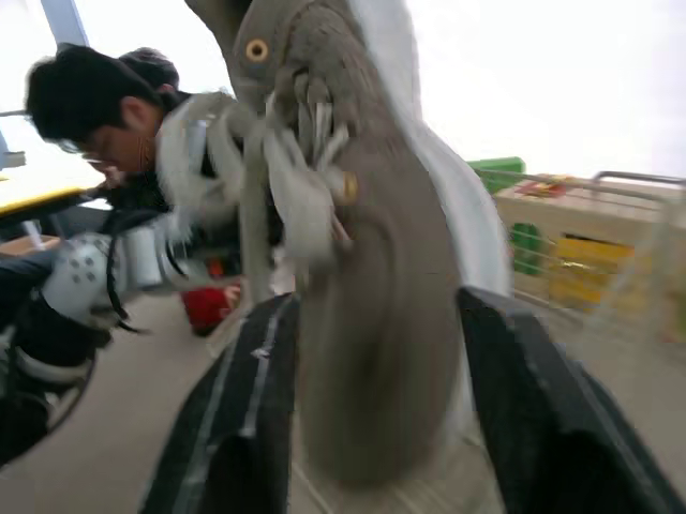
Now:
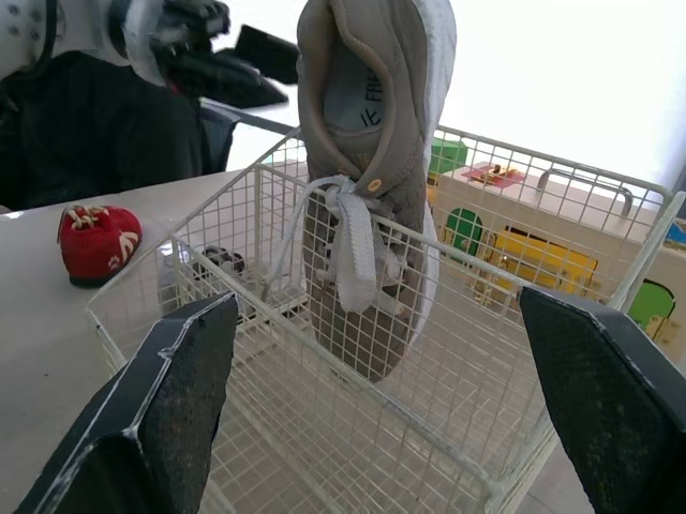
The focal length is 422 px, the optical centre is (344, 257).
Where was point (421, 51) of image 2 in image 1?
moved
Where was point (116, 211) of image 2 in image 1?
hidden
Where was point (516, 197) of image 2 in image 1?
[572, 207]
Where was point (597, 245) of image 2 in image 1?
[657, 241]
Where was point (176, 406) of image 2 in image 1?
on the gripper
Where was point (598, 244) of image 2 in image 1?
[658, 240]
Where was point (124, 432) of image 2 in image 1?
on the gripper
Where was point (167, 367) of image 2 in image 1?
on the gripper
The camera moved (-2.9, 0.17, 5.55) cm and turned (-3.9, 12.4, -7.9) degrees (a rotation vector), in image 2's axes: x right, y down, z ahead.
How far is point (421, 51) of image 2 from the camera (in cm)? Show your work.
In image 1: it moved, so can't triangulate
Depth: about 20.9 cm
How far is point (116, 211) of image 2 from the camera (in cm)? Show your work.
In image 1: hidden, so can't triangulate
Depth: about 49.2 cm
